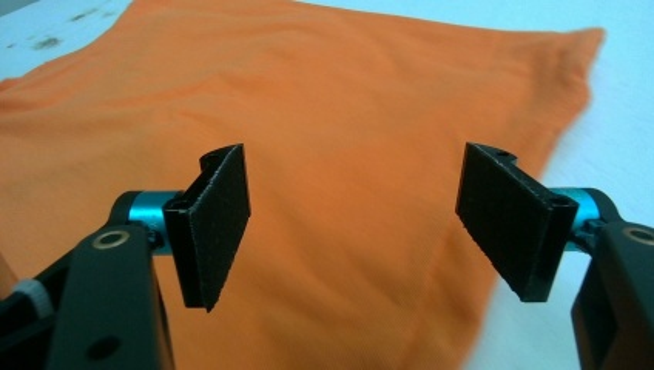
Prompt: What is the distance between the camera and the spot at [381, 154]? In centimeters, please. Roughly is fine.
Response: 20 cm, roughly.

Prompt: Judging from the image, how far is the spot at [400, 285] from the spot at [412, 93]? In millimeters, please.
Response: Just about 135 mm.

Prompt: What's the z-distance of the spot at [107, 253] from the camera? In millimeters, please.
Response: That's 62 mm.

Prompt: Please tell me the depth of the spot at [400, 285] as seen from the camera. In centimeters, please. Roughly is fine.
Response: 15 cm from the camera.

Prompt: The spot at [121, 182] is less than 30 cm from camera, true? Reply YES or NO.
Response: YES

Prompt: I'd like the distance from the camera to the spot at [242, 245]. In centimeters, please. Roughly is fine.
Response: It's roughly 17 cm from the lens.

